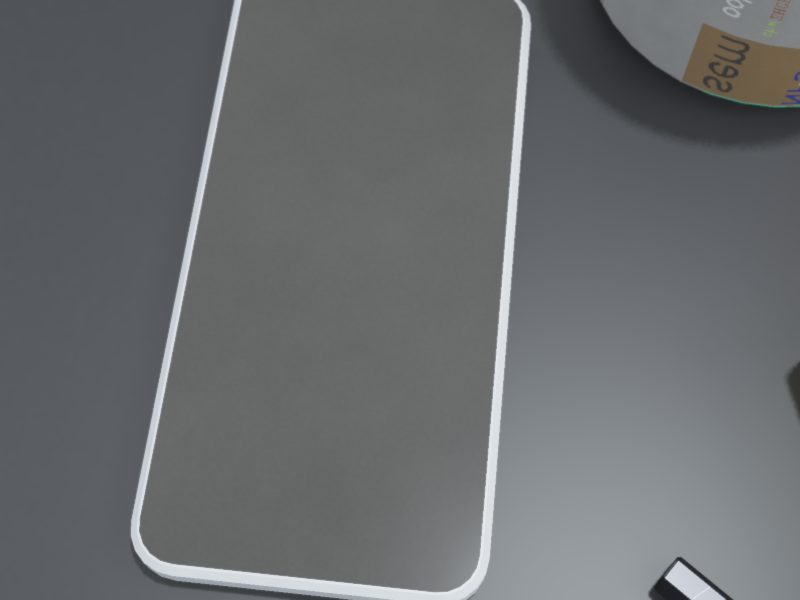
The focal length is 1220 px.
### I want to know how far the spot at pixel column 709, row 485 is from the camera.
25.8 centimeters

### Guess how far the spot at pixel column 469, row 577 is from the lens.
24.2 centimeters

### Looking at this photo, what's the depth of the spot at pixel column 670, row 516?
25.6 centimeters

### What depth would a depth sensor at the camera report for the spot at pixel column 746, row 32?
26.8 centimeters

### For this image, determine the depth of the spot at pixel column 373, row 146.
28.3 centimeters

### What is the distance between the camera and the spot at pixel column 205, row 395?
25.8 centimeters

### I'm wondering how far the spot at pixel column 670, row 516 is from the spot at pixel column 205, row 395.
10.1 centimeters

